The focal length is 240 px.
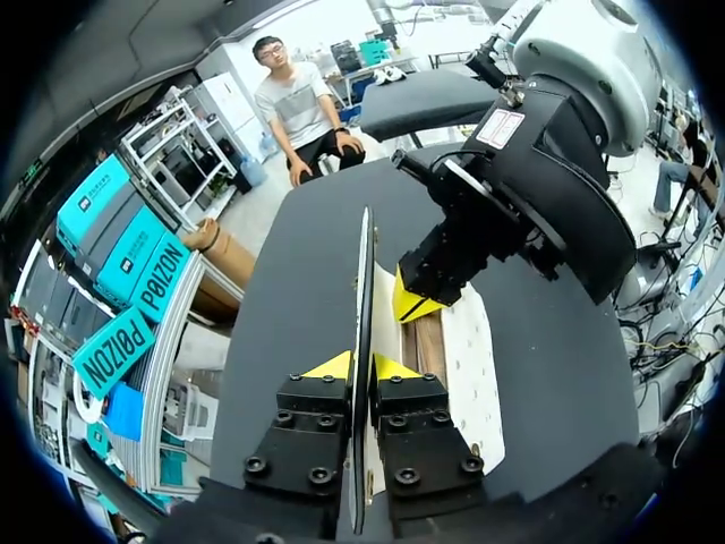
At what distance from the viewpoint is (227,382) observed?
1.235 ft

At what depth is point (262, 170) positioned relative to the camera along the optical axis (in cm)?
317.7

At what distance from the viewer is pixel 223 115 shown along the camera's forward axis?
2.85m

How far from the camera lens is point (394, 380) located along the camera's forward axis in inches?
3.49

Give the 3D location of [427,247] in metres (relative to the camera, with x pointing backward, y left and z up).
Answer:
(-0.145, -0.041, 0.014)

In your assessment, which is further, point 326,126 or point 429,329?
point 326,126

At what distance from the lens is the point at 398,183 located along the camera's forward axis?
0.55 meters

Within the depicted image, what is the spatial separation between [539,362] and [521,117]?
11.20 inches

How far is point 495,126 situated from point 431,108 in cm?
98.1

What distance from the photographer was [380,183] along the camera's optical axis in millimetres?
573

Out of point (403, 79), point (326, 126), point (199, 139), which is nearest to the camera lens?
point (326, 126)

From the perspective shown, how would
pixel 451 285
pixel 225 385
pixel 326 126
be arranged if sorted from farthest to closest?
pixel 326 126
pixel 225 385
pixel 451 285

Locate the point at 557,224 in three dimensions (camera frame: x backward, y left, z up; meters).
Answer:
(-0.060, -0.067, 0.015)

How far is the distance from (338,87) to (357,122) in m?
1.25

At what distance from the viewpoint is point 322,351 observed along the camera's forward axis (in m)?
0.35

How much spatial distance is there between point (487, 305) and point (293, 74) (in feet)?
4.77

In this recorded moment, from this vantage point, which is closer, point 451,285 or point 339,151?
point 451,285

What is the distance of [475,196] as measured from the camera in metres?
0.11

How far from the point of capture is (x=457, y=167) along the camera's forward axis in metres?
0.10

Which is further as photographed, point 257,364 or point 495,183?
point 257,364

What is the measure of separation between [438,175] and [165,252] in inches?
39.84

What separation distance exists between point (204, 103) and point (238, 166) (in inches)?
55.78

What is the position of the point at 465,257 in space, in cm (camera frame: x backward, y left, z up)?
(-14.5, -6.6, 0.8)
